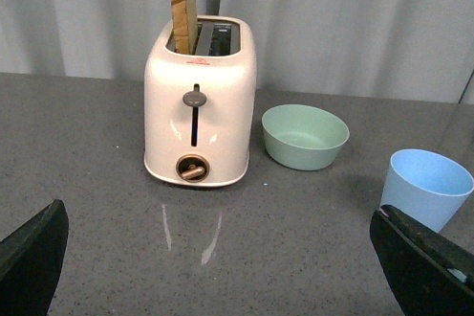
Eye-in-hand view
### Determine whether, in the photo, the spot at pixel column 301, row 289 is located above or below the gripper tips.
below

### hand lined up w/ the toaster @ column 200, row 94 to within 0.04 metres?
no

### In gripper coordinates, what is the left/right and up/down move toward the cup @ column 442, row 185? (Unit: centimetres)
right 27.7, then down 18.4

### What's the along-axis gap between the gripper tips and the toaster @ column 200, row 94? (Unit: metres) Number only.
0.276

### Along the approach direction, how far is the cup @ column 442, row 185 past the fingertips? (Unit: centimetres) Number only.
25.3

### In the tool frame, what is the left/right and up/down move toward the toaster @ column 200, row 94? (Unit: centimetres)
right 1.0, then down 8.7

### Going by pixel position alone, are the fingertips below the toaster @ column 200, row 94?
yes

